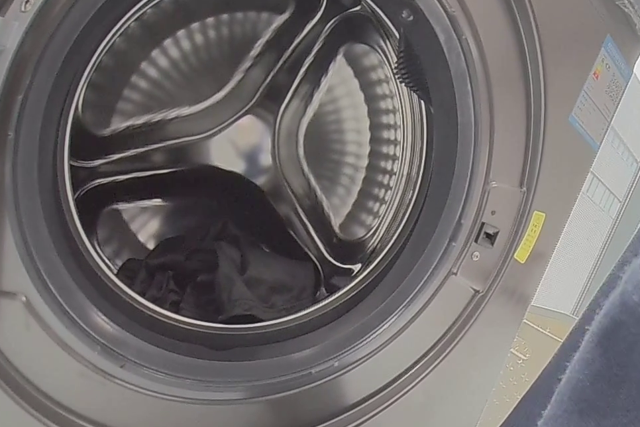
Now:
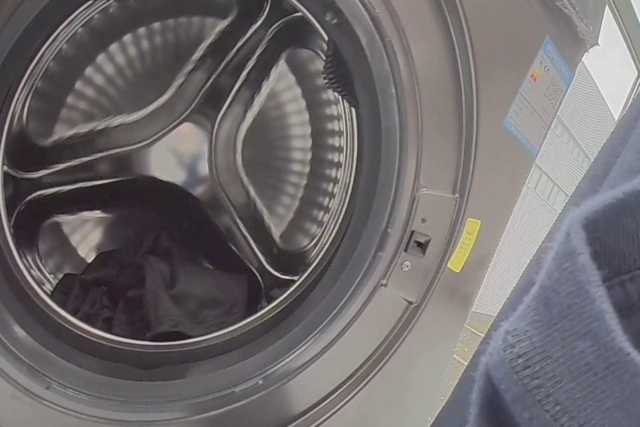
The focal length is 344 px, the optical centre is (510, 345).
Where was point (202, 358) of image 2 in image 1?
[272, 341]
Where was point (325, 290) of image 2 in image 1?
[398, 277]
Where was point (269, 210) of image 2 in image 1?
[328, 201]
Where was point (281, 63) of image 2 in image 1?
[339, 59]
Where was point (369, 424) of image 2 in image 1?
[431, 408]
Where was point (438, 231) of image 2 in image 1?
[505, 223]
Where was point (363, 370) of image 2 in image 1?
[430, 356]
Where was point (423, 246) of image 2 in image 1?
[491, 238]
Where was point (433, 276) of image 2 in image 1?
[499, 267]
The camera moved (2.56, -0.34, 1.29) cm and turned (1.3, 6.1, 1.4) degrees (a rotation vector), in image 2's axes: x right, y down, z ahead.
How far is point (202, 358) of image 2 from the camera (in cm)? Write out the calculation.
In image 1: (272, 341)
Lens distortion: too large to triangulate
Depth by eye: about 22.6 cm
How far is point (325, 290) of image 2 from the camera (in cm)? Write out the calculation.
In image 1: (398, 277)
Lens distortion: too large to triangulate
Depth by eye: about 26.4 cm
